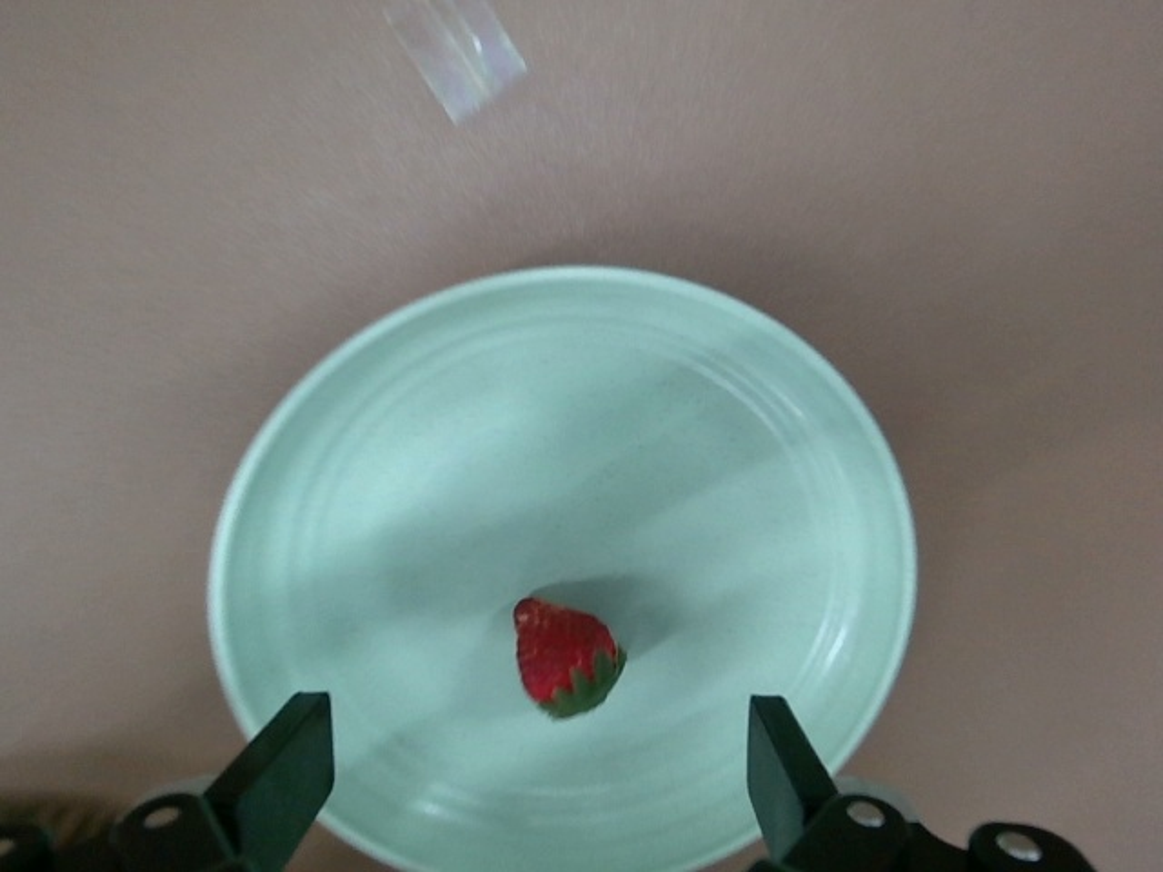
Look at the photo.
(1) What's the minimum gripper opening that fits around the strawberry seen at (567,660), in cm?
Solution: 3.2 cm.
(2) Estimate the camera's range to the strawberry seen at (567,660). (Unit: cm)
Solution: 20.0 cm.
